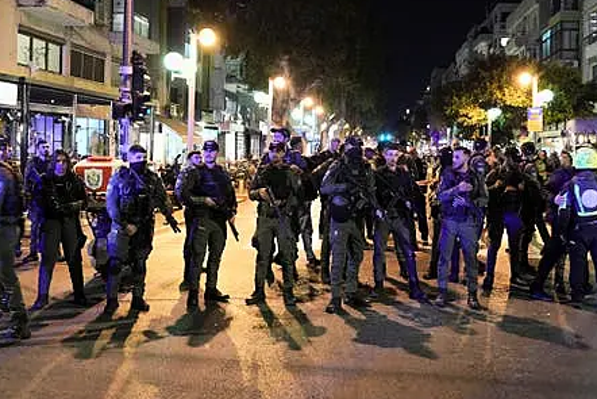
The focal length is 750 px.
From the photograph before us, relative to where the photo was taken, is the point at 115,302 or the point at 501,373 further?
the point at 115,302

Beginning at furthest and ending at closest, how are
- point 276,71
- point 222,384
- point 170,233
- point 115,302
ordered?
point 276,71 → point 170,233 → point 115,302 → point 222,384

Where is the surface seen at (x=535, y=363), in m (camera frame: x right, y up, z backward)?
(2.02, -1.39, -6.36)

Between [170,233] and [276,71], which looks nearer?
[170,233]

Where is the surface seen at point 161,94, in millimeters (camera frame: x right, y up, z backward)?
(-7055, 5446, -39140)

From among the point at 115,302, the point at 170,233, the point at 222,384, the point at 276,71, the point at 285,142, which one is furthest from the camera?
the point at 276,71

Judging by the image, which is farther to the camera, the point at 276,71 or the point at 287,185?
the point at 276,71

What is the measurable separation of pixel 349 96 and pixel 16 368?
1961 inches

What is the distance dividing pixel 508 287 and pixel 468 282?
4.79ft

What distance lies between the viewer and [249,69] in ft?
131

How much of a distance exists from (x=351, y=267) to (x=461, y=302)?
1.38 meters

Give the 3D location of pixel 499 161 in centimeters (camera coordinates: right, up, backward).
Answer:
(306, 58, -1130)

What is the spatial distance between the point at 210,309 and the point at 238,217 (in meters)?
11.4

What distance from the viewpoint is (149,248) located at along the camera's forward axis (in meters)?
8.29

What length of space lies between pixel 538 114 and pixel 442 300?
20206 mm

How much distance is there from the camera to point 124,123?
17235mm

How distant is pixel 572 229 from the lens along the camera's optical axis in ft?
27.9

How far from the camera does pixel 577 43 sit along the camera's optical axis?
4781cm

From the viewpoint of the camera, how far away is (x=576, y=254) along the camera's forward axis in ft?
27.9

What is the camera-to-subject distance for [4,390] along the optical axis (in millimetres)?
5751

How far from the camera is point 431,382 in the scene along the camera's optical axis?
5.86 metres

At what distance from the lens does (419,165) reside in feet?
50.4

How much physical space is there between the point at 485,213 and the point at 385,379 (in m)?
4.11
